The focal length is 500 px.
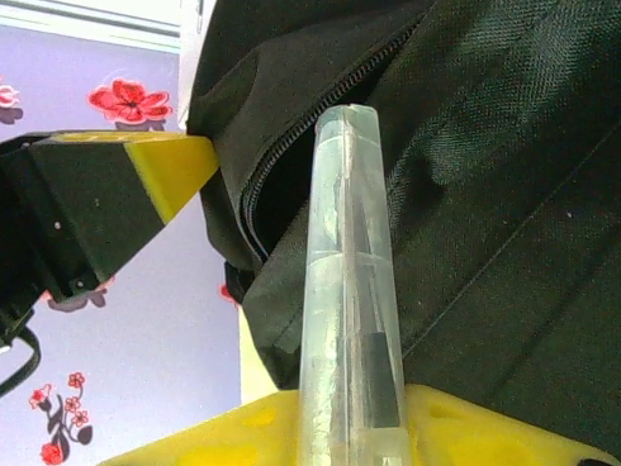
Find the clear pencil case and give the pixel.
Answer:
[350,270]

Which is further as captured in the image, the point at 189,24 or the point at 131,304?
the point at 131,304

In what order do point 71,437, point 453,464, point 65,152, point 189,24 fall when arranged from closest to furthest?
point 453,464 < point 65,152 < point 189,24 < point 71,437

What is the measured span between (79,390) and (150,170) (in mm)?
613

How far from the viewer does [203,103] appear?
20.7 centimetres

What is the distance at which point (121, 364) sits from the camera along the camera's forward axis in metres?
0.72

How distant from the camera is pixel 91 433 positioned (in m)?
0.69

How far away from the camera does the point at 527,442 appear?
0.07 metres

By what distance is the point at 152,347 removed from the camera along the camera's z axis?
740 mm

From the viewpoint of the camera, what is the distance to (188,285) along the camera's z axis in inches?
30.39

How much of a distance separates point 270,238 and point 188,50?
49.1 cm

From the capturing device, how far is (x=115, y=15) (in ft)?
2.50

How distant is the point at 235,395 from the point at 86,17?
61.7cm

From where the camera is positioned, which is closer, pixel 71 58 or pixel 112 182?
pixel 112 182

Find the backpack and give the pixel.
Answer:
(567, 167)

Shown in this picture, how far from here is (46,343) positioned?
689mm

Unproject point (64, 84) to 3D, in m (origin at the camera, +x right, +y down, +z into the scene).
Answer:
(-0.364, -0.221, 0.745)

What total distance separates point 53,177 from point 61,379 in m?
0.60

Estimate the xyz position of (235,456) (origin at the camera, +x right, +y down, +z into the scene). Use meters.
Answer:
(-0.011, 0.032, 0.073)
